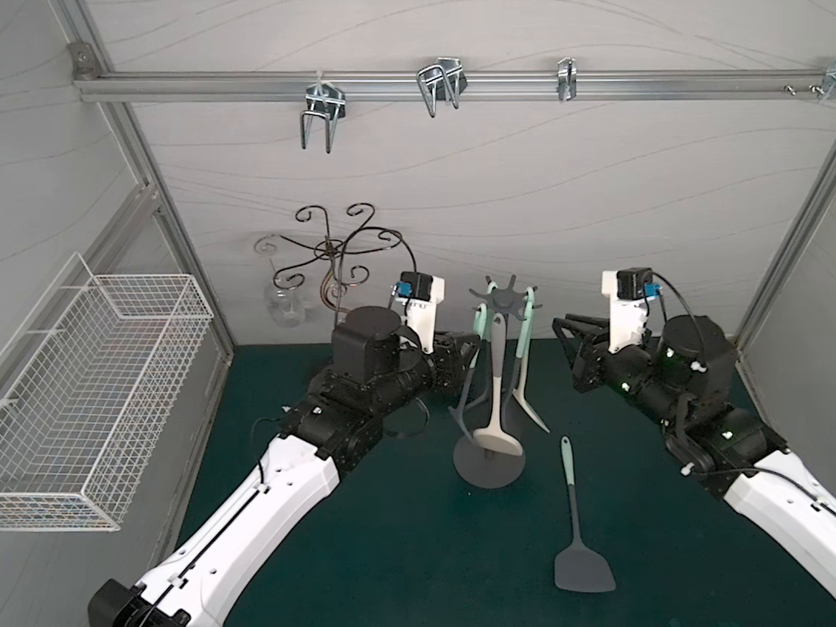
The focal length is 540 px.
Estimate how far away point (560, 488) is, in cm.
99.5
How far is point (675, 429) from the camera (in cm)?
54.0
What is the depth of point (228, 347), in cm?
124.0
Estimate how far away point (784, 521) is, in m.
0.482
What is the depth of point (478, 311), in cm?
72.5
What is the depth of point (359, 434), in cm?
53.1
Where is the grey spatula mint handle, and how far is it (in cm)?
(579, 569), 88.6 cm
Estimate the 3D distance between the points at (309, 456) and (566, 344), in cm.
33.9
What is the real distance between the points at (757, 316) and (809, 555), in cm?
84.8
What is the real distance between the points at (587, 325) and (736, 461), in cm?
22.3
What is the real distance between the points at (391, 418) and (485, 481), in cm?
46.2
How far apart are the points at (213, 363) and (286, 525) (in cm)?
86.5
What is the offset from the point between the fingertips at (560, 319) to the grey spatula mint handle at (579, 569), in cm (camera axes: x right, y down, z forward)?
6.5, 38.3, 19.3
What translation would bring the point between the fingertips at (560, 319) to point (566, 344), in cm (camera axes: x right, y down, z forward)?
0.3, 3.4, -2.3
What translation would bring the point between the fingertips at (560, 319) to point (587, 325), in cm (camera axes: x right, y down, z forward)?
2.2, 1.5, -5.7
